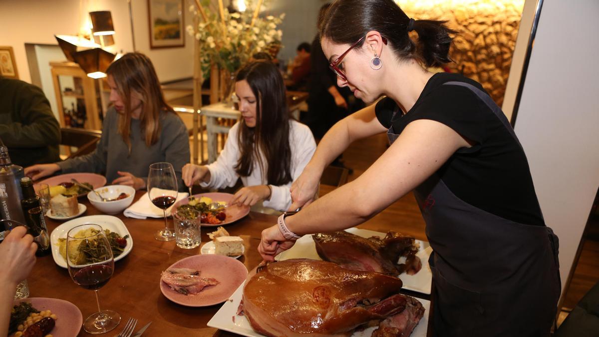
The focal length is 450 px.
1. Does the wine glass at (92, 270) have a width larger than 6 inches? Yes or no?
no
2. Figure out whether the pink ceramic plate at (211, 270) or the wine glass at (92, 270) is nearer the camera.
Closer: the wine glass
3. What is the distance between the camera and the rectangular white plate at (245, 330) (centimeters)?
It's 94.7 centimeters away.
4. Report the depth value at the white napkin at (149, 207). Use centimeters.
Looks like 149.3 centimeters.
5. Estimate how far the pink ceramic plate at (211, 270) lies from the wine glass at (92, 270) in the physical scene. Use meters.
0.302 meters or so.
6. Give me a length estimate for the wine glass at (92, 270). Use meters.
I'd guess 0.232 meters.
